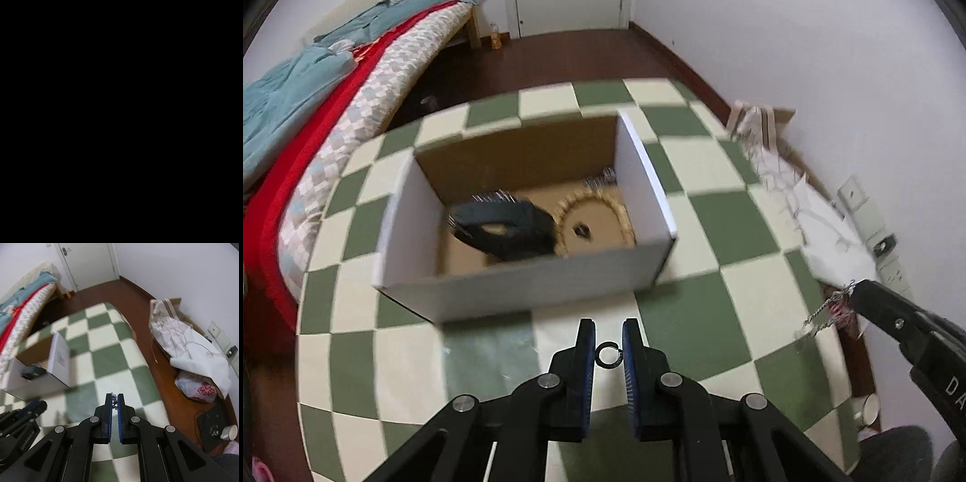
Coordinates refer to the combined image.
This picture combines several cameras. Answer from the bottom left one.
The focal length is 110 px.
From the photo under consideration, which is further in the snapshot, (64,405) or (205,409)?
(205,409)

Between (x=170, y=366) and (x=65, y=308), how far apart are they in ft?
5.400

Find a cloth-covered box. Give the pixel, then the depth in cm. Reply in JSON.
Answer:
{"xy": [189, 346], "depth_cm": 51.8}

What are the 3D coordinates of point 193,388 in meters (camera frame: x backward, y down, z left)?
(-0.484, 0.128, -0.381)

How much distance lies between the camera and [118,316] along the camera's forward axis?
0.340 metres

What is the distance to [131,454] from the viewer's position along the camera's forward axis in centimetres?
14.2

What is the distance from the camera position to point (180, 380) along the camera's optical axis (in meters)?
0.572

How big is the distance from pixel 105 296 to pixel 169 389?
142.1 centimetres

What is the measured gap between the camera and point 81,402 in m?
0.207

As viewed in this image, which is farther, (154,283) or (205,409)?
(154,283)

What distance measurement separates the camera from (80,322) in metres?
0.357

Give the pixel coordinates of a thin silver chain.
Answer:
(114, 402)

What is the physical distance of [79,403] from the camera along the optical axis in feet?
0.678

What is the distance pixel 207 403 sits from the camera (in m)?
0.512

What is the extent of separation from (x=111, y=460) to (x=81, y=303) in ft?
5.747

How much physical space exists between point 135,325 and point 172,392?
2.136 ft

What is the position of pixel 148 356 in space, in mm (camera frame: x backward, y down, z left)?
(-770, -40, -203)

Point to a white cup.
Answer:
[230, 432]

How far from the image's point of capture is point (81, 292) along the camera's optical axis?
1.740 metres

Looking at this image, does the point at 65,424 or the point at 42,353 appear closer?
the point at 65,424
